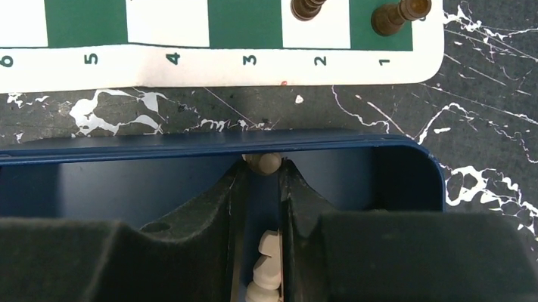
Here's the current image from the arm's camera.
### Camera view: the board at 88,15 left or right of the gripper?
Left.

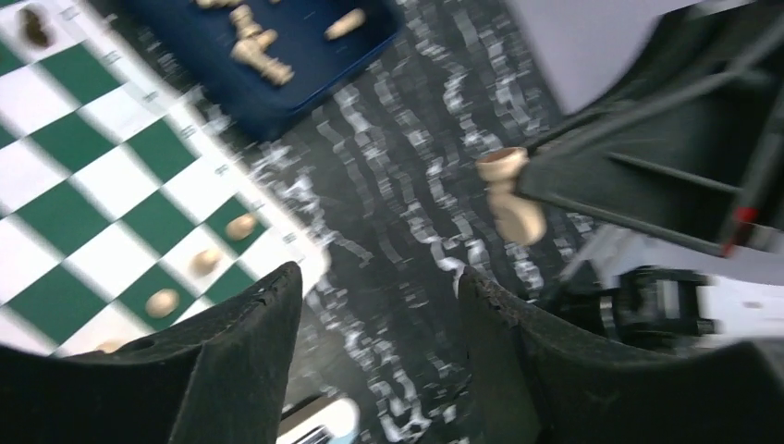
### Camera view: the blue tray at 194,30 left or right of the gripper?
Left.

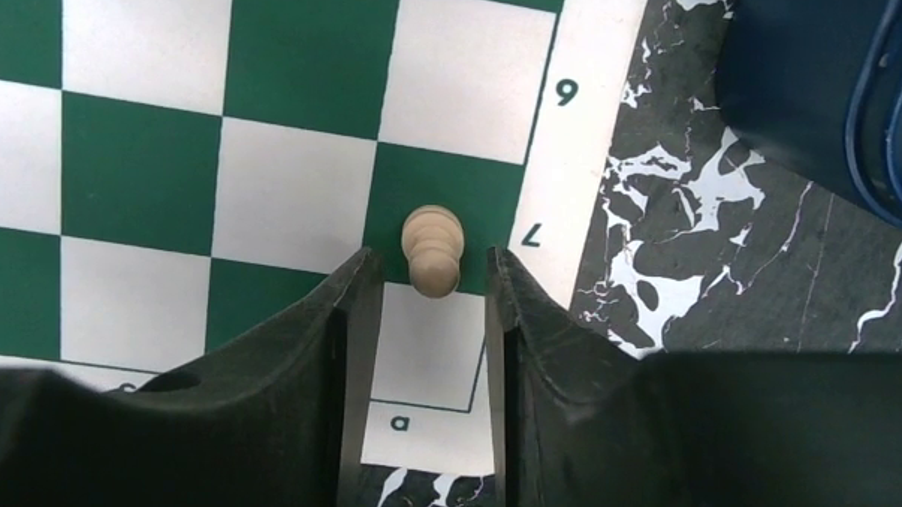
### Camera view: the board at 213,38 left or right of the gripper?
Left.

